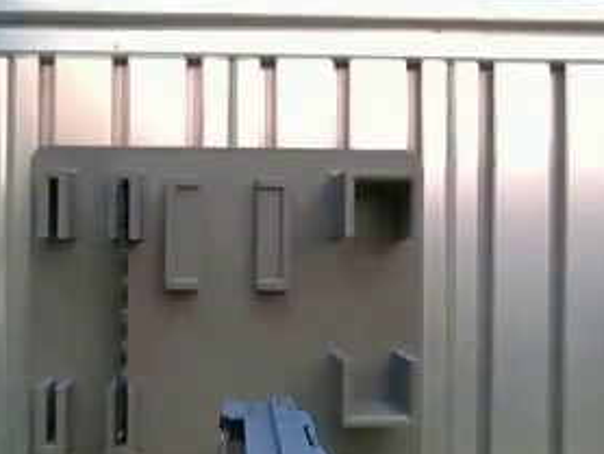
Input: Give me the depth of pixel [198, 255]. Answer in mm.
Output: 444 mm.
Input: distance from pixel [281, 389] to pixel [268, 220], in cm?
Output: 9.0 cm.
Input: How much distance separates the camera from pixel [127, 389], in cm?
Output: 43.0 cm.
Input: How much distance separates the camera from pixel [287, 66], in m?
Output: 0.467 m.
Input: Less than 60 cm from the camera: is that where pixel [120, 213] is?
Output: Yes.
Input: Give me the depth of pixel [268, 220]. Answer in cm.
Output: 44.8 cm.
